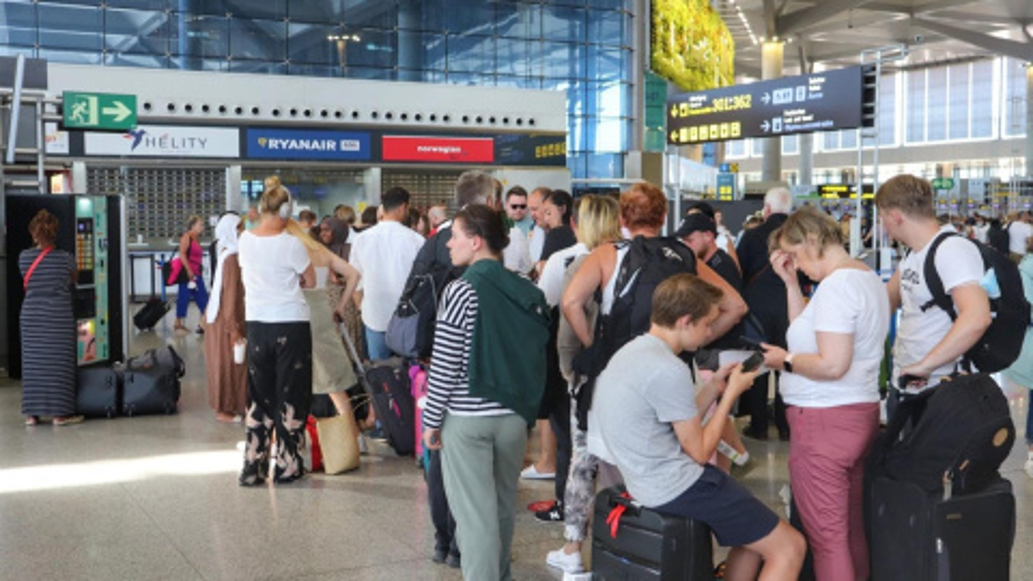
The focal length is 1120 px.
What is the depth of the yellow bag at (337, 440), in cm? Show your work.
Edges: (334, 416), (344, 472)
Actual span ≈ 36.5 cm
Apparent span = √((344 - 334)² + (472 - 416)²) = 57 px
Distance = focal length · actual span / apparent span = 1120 · 36.5 / 57 = 717.2 cm
